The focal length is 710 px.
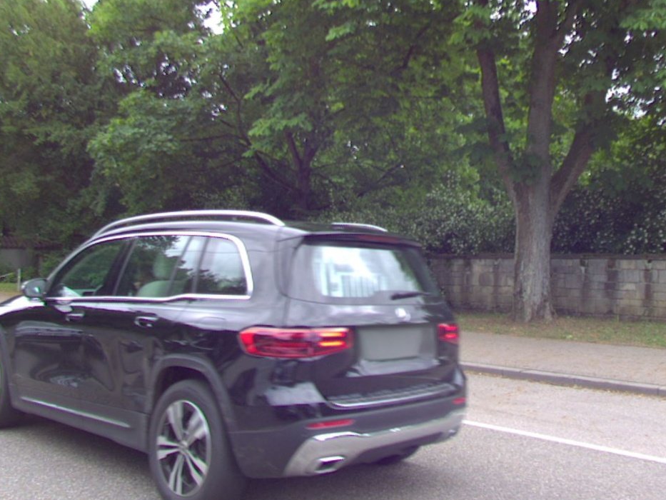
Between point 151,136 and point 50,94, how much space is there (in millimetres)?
8458

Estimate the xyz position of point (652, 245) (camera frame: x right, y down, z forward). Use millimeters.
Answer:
(6529, -85, 14093)

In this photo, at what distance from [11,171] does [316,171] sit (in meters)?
10.1

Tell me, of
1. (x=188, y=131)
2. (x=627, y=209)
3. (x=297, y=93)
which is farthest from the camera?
(x=188, y=131)

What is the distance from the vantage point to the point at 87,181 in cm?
2500

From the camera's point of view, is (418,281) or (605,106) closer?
(418,281)

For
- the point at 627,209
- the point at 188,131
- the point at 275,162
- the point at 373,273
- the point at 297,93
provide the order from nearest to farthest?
the point at 373,273, the point at 297,93, the point at 627,209, the point at 188,131, the point at 275,162

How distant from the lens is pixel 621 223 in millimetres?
15146

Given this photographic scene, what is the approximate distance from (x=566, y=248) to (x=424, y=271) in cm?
1371

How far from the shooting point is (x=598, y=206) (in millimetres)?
14392

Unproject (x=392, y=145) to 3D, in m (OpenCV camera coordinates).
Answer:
(2.00, -3.35, 23.17)

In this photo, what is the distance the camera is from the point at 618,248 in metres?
14.3

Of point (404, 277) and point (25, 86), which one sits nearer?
point (404, 277)

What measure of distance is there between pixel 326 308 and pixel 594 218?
11201mm

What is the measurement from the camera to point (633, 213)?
15.5 meters

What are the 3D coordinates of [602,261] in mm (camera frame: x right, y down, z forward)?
(5550, 227, 14262)

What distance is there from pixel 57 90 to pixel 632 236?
54.1 feet

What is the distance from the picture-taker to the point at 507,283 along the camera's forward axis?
4008mm

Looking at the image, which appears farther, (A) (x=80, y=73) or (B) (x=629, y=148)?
(A) (x=80, y=73)

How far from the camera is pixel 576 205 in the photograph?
16.1m

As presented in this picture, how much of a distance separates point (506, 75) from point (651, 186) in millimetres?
3807

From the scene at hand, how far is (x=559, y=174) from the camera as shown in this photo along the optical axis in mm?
13986

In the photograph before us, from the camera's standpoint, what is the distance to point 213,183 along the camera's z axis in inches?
999
